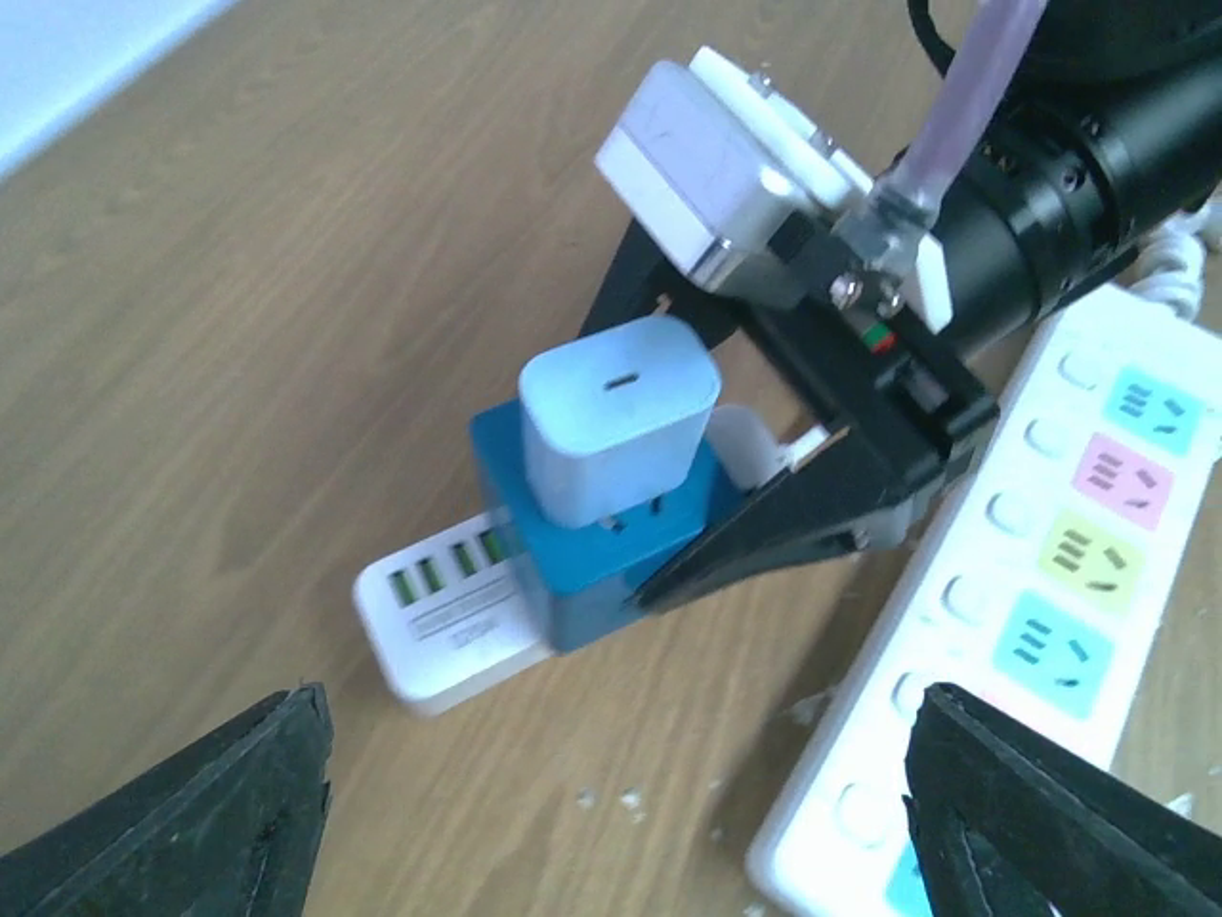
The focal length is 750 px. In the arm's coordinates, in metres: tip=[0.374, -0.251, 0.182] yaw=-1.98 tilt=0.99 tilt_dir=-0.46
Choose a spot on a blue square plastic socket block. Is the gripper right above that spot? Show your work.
Blue square plastic socket block: at (579, 574)
Going straight down, the gripper lands at: (583, 844)
Error right in the image ≈ -0.003 m
Error up in the image ≈ 0.055 m
Image right, in the arm's axes = (cos(yaw), sin(yaw)) = (cos(-1.98), sin(-1.98)) = (-0.398, -0.917)
Image up, in the arm's axes = (-sin(yaw), cos(yaw)) = (0.917, -0.398)
Move = error right × image right + error up × image up = -0.003 × (-0.398, -0.917) + 0.055 × (0.917, -0.398) = (0.052, -0.019) m
New position = tip + move = (0.374, -0.251) + (0.052, -0.019) = (0.426, -0.270) m
Distance to move = √(0.052² + (-0.019)²) = 0.055 m
Lined up (within 0.02 m)? 0.055 ≥ 0.02, so no
